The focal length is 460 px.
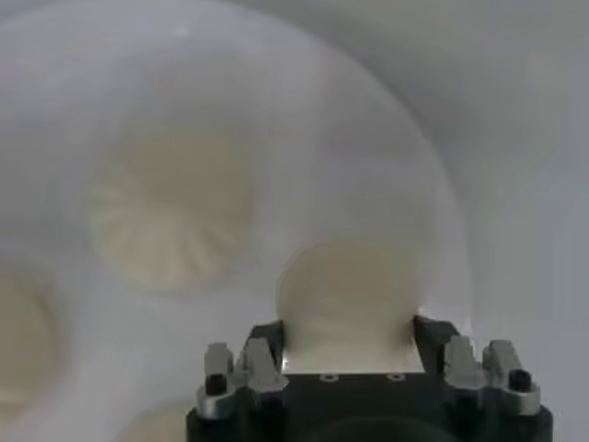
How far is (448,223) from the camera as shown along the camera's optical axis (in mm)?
263

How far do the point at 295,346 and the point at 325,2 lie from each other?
189mm

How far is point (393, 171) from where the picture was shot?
257 millimetres

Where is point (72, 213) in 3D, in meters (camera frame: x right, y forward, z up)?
(-0.109, 0.235, 0.004)

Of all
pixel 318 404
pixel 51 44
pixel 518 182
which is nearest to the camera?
pixel 318 404

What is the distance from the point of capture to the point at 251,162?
250 millimetres

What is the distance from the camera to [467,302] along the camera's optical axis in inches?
10.85

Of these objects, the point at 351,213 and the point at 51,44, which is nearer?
the point at 51,44

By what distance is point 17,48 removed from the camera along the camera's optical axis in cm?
21.0

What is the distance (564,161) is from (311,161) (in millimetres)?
182

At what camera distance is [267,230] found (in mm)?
256

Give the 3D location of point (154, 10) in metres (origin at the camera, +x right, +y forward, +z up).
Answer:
(-0.065, 0.222, 0.099)

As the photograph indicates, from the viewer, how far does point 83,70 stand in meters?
0.222

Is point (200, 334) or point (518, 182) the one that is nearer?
point (200, 334)

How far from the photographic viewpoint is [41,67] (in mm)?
215

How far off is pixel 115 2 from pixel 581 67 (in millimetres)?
291

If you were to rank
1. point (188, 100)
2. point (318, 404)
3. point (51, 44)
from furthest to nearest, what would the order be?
point (188, 100), point (51, 44), point (318, 404)

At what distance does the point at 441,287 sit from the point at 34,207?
0.726ft

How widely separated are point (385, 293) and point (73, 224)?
0.158 meters

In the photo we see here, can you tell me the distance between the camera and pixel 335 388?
0.154 meters

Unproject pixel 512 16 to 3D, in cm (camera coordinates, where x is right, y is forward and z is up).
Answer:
(14.1, 28.7, 13.2)

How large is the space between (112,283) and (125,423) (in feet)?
0.245
